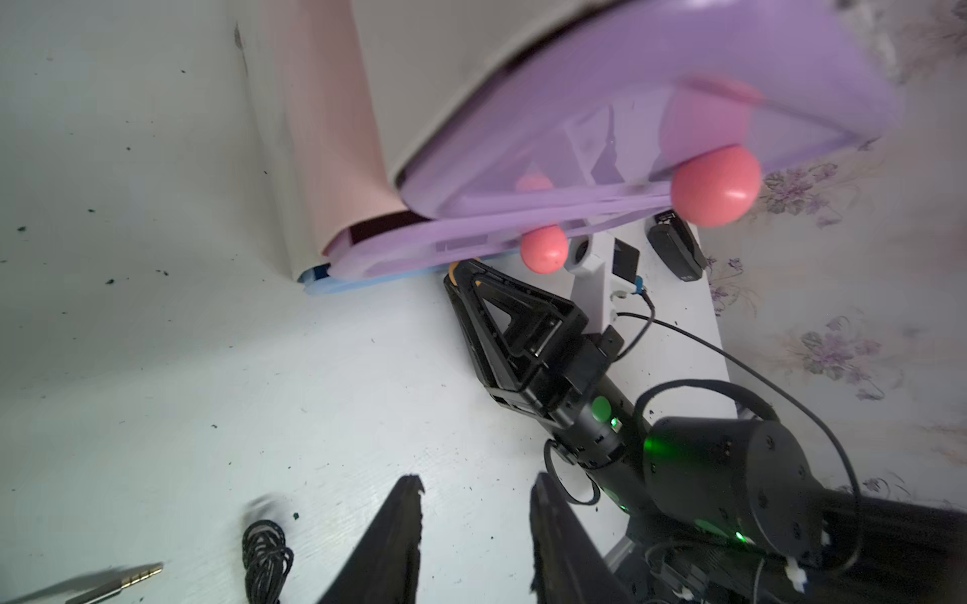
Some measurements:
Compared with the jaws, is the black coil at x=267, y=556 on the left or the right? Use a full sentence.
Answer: The side of the gripper that the black coil at x=267, y=556 is on is the left.
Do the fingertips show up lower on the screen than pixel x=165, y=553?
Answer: No.
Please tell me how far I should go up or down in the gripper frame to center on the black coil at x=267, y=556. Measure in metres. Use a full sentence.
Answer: According to the wrist camera, the black coil at x=267, y=556 sits relative to the claw's center line at 0.098 meters down.
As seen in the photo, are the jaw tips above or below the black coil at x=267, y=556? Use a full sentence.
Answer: The jaw tips appear above the black coil at x=267, y=556 in the photo.
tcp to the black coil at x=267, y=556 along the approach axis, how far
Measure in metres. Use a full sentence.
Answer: Ignoring sideways offset, the black coil at x=267, y=556 is ahead of the fingertips along the approach axis by 0.034 meters.
